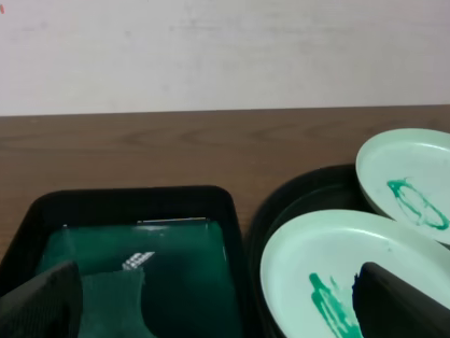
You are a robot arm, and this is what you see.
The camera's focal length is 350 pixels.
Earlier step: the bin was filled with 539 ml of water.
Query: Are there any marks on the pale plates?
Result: Yes, green smears
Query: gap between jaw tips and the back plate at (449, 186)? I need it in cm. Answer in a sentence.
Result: The gap from the gripper tips to the back plate at (449, 186) is around 41.0cm.
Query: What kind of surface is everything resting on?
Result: A brown wood-grain surface
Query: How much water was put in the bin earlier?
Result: 539 ml
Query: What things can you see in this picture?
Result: Two pale plates, a black bin, a dark round container, a green sponge-like item and gripper fingers
